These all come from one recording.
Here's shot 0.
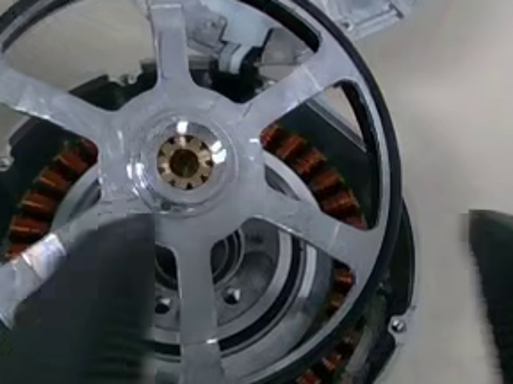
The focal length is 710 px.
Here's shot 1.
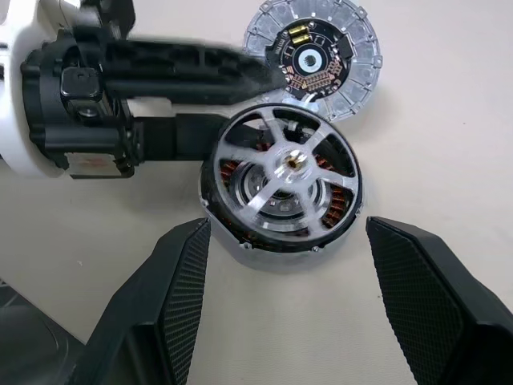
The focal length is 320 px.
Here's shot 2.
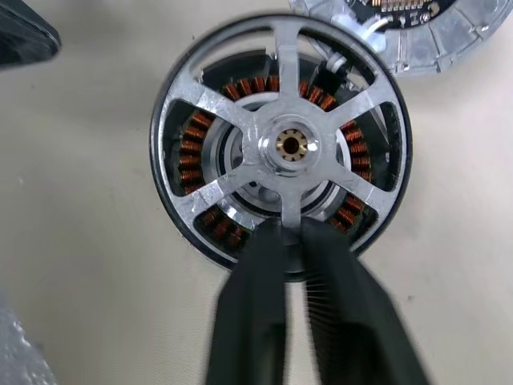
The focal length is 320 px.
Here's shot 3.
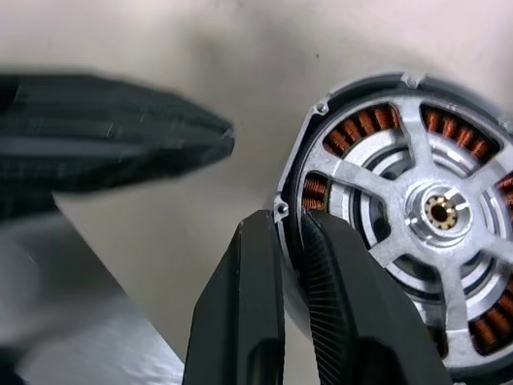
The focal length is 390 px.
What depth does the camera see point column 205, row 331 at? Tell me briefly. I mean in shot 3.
Its depth is about 6.1 cm.
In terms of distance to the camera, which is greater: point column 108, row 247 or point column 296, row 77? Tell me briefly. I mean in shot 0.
It's point column 296, row 77.
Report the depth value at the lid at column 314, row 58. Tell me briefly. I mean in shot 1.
Estimated at 20.4 cm.
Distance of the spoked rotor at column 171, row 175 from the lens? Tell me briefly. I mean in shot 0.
Approximately 11.6 cm.
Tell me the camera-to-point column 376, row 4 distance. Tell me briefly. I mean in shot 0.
It's roughly 16.6 cm from the lens.
